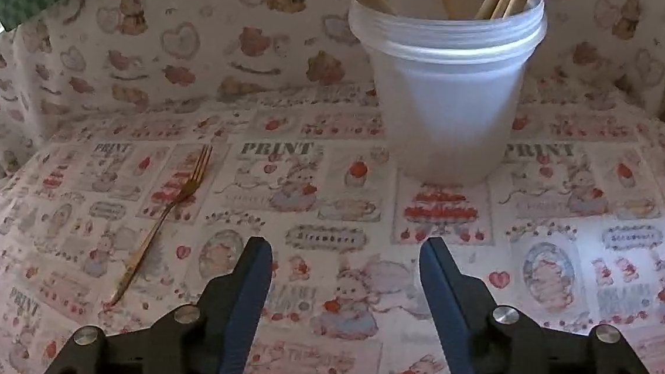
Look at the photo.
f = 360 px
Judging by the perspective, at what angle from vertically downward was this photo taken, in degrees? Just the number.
41

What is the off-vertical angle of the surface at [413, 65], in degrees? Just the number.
15

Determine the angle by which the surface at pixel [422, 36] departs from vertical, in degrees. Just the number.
5

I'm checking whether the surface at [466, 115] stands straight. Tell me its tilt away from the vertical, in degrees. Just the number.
6

